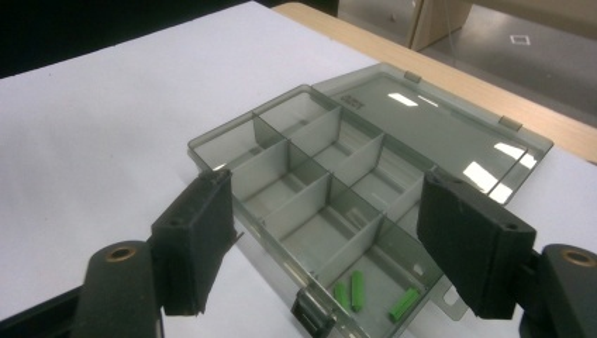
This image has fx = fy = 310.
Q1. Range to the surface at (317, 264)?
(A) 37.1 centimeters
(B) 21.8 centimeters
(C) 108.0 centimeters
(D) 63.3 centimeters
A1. B

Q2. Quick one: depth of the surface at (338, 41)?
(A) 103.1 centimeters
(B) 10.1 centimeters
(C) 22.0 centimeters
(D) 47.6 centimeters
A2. D

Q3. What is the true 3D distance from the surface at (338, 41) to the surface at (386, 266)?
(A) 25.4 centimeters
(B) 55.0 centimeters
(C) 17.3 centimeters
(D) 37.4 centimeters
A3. D

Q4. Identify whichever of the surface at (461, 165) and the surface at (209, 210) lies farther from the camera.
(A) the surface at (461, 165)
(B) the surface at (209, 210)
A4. A

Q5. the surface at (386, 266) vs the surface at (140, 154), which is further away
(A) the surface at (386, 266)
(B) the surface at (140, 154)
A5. B

